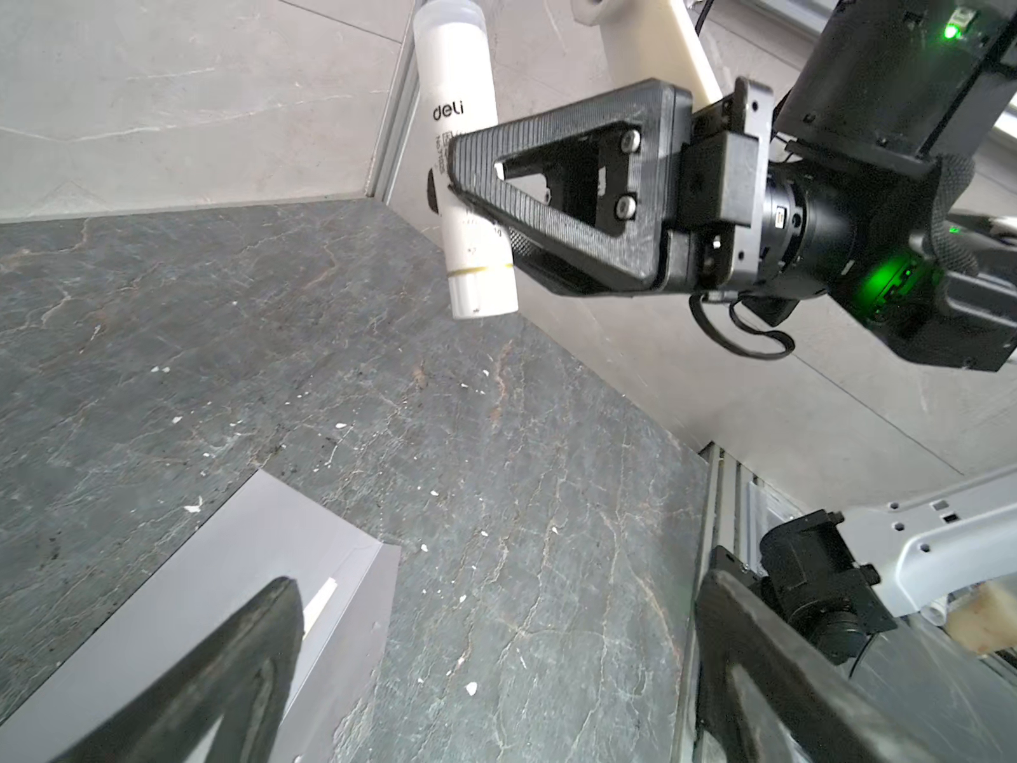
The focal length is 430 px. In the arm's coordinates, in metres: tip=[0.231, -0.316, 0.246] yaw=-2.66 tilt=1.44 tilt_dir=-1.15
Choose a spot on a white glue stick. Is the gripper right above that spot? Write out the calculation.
White glue stick: at (444, 99)
Where the gripper would land: below the image
Gap right in the image ≈ -0.047 m
Gap up in the image ≈ 0.119 m
Image right, in the arm's axes = (cos(yaw), sin(yaw)) = (cos(-2.66), sin(-2.66)) = (-0.886, -0.463)
Image up, in the arm's axes = (-sin(yaw), cos(yaw)) = (0.463, -0.886)
Move = gap right * image right + gap up * image up = -0.047 * (-0.886, -0.463) + 0.119 * (0.463, -0.886) = (0.097, -0.084) m
Target = tip + move = (0.231, -0.316) + (0.097, -0.084) = (0.328, -0.400) m
Distance to move = sqrt(0.097^2 + (-0.084)^2) = 0.128 m
Lined up (within 0.02 m)? 0.128 >= 0.02, so no
